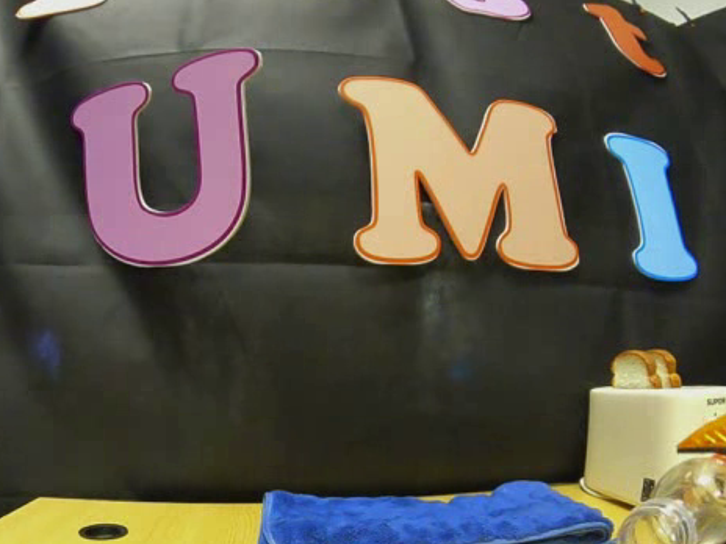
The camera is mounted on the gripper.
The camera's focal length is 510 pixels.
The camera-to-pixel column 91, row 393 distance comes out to 56.6 centimeters.
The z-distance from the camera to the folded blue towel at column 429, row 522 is 41.9 centimeters.
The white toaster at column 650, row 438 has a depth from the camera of 51.2 centimeters.
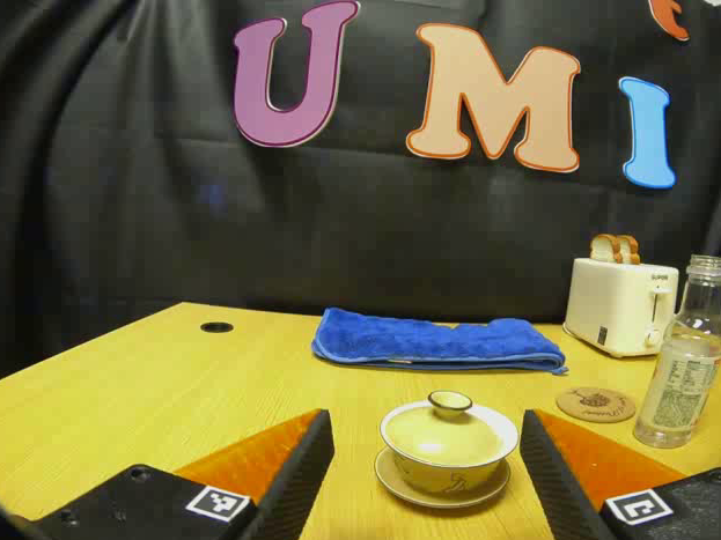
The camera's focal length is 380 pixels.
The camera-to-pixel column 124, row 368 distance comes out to 36.6 centimeters.
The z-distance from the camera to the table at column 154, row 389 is 33.4 centimeters.
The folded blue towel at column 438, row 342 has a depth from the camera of 47.9 centimeters.
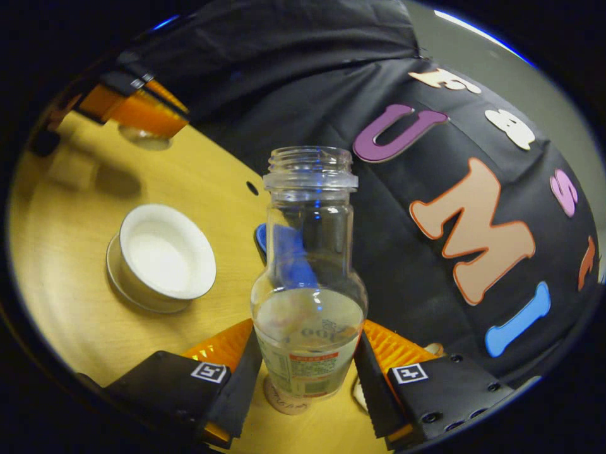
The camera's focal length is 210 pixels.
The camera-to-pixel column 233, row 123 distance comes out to 72.9 centimeters.
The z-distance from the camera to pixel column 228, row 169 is 58.6 centimeters.
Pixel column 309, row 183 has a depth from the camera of 8.1 centimeters.
